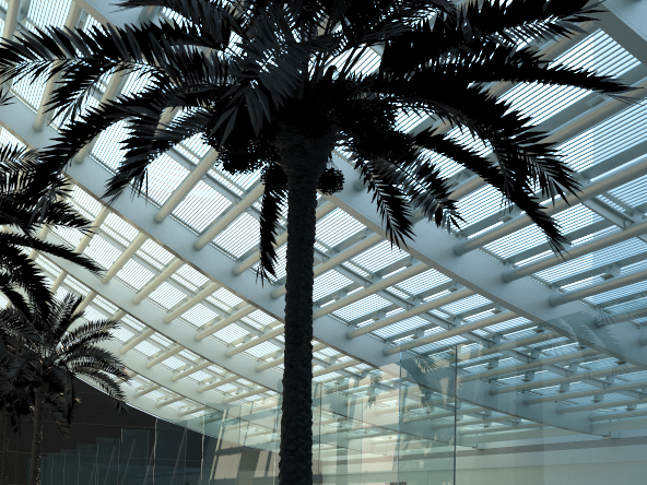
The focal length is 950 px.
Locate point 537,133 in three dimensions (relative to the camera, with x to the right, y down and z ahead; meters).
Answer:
(1.89, -0.94, 8.73)

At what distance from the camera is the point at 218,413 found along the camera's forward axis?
1265cm

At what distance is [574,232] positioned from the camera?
14076 mm

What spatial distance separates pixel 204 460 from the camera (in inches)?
489

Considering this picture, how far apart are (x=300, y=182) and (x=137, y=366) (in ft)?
79.1

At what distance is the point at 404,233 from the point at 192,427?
6307 millimetres

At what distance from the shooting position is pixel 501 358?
712cm

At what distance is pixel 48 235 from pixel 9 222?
41.9 feet

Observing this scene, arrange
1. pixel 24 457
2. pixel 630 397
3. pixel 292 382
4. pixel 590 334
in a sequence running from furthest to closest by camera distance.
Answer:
pixel 24 457 → pixel 292 382 → pixel 590 334 → pixel 630 397

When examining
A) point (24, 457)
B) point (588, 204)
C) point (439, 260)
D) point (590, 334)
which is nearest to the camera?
point (590, 334)

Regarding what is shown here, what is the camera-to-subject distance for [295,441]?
24.7 ft

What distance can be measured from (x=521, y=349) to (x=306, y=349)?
1.81 metres

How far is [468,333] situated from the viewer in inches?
734

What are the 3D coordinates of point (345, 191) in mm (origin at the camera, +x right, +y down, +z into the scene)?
(336, -736, 14681)

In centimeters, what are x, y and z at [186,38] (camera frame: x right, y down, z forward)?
(-117, -170, 850)

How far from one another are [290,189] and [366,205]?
6.64 meters

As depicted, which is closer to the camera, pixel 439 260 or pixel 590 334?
pixel 590 334

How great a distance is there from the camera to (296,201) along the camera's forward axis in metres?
8.11

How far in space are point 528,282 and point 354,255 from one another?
3047mm

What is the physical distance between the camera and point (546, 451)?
6408 mm

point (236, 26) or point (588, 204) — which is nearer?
point (236, 26)

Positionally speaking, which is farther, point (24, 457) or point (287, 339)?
point (24, 457)

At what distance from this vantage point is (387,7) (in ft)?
23.7
